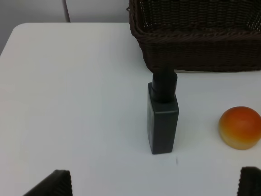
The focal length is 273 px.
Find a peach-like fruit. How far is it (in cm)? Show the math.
Position in the image: (242, 128)
Edge pixels: (225, 111), (256, 143)
Apparent size = √((256 − 225)² + (143 − 111)²) = 45 px
Real size ≈ 6.6 cm
Distance from the camera = focal length × real size / apparent size = 273 × 6.6 / 45 = 40.0 cm
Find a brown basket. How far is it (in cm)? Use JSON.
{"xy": [203, 50], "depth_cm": 50.5}
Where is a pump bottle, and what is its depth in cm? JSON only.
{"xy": [163, 118], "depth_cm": 34.7}
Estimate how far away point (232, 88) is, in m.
0.541
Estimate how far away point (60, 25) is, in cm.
66.9
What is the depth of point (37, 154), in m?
0.431
